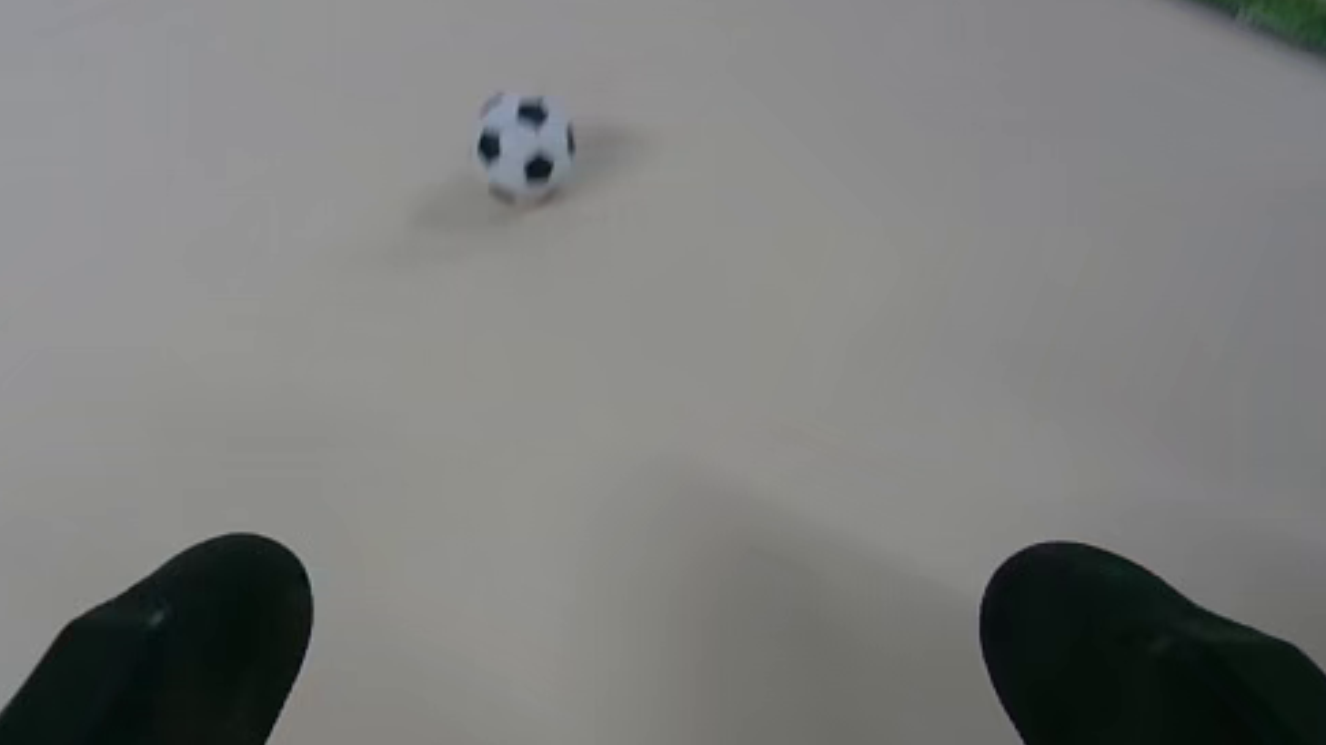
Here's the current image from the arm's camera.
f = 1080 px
Width-wise, the soccer ball comes in at 2.4 cm.
From the lens, the soccer ball is about 24.9 cm away.
